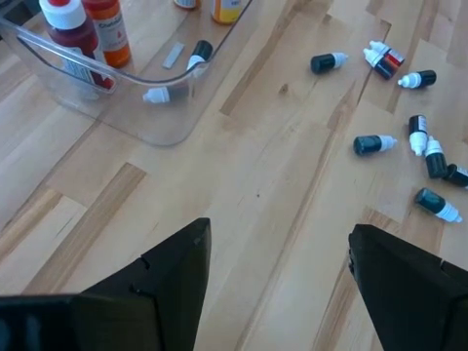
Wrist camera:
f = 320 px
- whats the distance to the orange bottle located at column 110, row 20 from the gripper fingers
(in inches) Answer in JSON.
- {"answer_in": 10}
